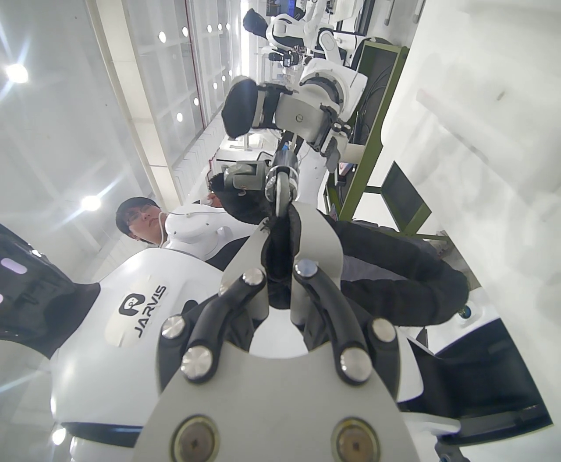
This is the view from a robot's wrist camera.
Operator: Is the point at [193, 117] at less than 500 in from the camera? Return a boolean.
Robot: True
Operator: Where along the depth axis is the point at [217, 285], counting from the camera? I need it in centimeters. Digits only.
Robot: 36.1
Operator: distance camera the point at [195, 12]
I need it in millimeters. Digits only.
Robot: 4899
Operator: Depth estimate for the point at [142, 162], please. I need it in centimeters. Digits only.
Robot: 469.8
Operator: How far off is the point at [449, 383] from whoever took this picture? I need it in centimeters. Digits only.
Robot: 60.5
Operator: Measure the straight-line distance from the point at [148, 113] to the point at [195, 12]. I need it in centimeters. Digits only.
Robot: 323.2
